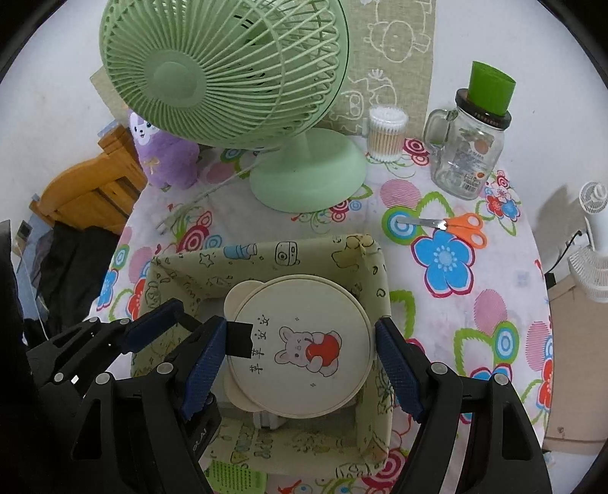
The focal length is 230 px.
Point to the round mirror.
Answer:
[300,345]

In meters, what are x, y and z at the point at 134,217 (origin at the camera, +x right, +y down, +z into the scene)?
(-0.329, -0.083, 0.368)

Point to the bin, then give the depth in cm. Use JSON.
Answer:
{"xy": [379, 285], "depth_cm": 14.1}

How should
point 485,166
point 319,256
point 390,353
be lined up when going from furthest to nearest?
point 485,166 > point 319,256 > point 390,353

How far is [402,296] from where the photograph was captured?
8.96 inches

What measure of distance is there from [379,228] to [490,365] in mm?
211

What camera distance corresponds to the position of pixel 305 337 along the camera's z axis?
0.109 m

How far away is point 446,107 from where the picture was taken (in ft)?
0.875

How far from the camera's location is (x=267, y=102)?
0.127 m

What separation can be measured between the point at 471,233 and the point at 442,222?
0.044 metres

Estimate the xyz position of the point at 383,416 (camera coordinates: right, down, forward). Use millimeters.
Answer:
(46, 88, 105)

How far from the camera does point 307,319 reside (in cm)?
11.2

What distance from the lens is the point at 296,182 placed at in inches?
11.62

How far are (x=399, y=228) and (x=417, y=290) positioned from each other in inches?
3.12

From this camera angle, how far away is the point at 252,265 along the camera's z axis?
0.580 feet

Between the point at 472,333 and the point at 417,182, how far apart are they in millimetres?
211

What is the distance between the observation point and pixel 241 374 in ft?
0.339

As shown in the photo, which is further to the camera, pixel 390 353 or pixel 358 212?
pixel 358 212

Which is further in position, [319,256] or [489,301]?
[489,301]
